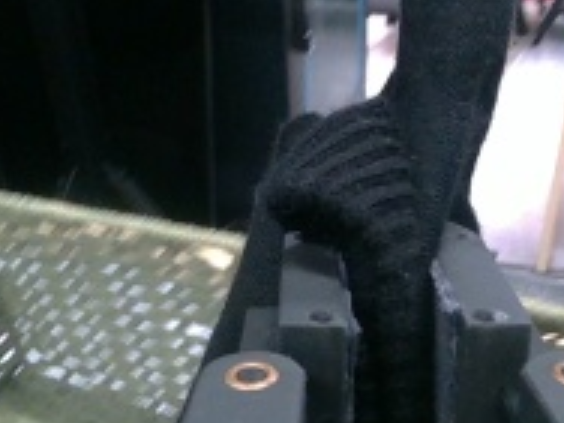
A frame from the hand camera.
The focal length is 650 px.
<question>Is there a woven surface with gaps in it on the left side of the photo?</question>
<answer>Yes, there is.</answer>
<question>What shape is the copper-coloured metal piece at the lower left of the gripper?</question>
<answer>It is a round ring.</answer>
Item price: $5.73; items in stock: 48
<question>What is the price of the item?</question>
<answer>The item's price is $5.73.</answer>
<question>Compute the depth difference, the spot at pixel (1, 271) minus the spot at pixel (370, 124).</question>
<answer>20.8 centimeters</answer>
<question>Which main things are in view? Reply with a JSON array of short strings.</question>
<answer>["black ribbed fabric", "grey gripper jaws", "woven basket"]</answer>
